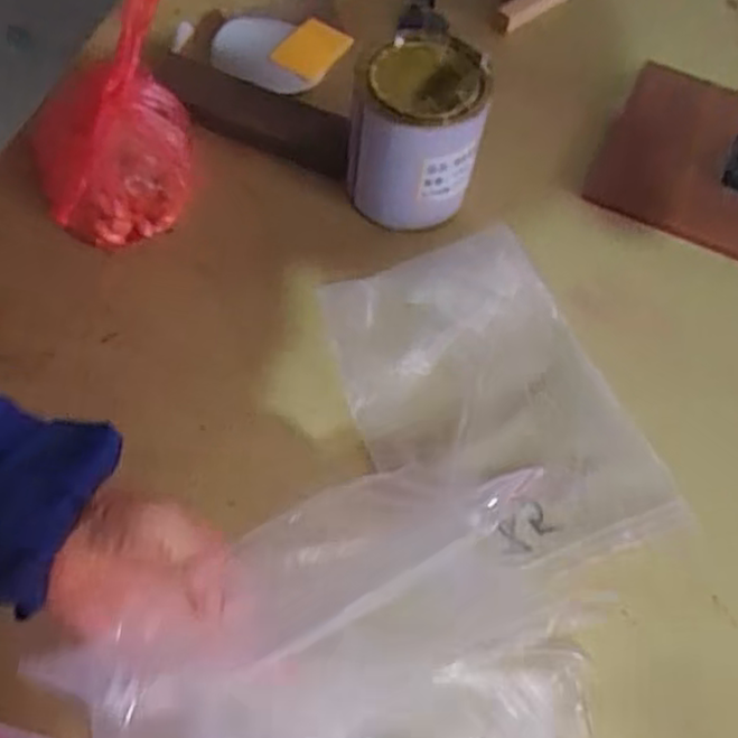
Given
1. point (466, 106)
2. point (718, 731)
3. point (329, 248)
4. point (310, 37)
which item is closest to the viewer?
point (718, 731)

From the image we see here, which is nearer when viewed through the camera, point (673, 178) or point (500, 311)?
point (500, 311)

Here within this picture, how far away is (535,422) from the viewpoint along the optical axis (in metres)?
0.610

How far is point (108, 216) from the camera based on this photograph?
63.5 centimetres

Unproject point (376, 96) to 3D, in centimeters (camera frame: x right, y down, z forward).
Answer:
(0.6, -20.3, 59.2)

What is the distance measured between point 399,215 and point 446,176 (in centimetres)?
5.7

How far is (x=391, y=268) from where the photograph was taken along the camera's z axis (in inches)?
25.31

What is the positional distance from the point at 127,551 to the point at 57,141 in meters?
0.423

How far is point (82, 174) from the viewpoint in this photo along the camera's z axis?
62.0 cm

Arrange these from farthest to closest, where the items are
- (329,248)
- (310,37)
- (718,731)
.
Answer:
(310,37) → (329,248) → (718,731)

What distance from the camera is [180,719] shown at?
15.79 inches

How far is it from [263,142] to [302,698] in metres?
0.475

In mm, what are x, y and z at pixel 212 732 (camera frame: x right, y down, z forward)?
(-79, 183, 407)

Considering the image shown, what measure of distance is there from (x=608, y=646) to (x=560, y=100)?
0.529 meters

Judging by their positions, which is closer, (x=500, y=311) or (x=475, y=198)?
(x=500, y=311)

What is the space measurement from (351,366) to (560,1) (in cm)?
48.2

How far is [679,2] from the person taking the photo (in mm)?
844

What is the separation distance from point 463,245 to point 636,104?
0.781 ft

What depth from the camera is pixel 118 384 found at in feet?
1.957

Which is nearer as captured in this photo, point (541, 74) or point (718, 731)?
point (718, 731)

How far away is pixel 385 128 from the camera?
1.946 feet

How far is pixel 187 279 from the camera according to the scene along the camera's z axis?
2.100ft

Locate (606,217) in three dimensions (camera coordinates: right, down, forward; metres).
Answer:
(0.207, -0.133, 0.712)
